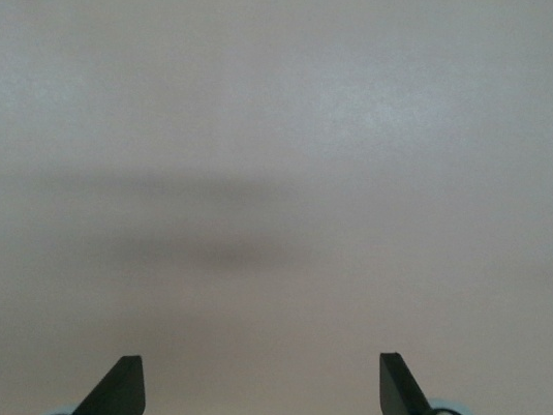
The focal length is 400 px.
How far from the camera would you say point x=218, y=109 is (cm)? Just the number.
54.1
Estimate how far from the lens point x=160, y=299 is. (Unit: cm) Just the number.
59.0
How far does point x=242, y=166 sit from point x=218, y=109 (cm)? Just the number.
8.2
Give the depth of point x=285, y=64 relative to the camera. (Unit: cm) Just the number.
52.7
dist point x=285, y=64 to point x=24, y=5 (cm)? Just the number.
35.0
What distance separates point x=24, y=5 from the camera (cm)? Just the number.
53.2
